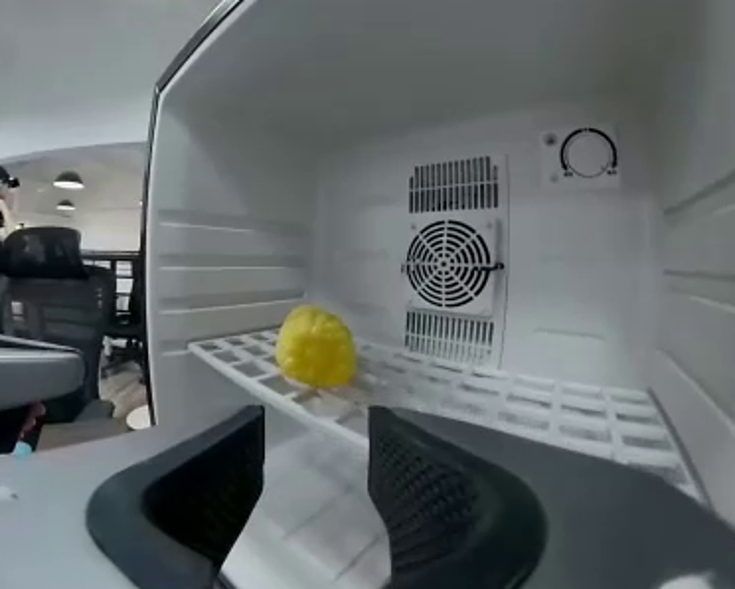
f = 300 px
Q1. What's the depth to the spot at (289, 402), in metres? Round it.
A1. Roughly 0.18 m from the viewpoint.

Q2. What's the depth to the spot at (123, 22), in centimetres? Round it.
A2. 162 cm from the camera.

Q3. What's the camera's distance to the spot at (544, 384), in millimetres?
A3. Maybe 232 mm.

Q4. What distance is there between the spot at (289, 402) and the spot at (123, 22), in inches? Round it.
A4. Roughly 153 in in a straight line.

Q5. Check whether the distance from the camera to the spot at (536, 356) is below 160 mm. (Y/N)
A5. N

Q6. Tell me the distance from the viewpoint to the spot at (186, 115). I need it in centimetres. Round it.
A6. I'd say 21 cm.

